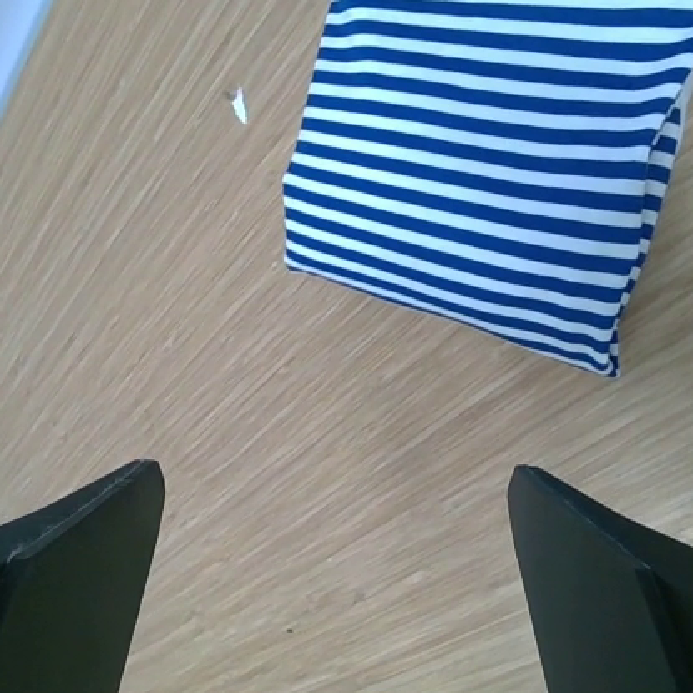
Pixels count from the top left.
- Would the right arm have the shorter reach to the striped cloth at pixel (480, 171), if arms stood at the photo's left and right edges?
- Yes
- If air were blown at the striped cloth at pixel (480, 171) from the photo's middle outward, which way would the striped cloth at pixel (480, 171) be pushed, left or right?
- Right
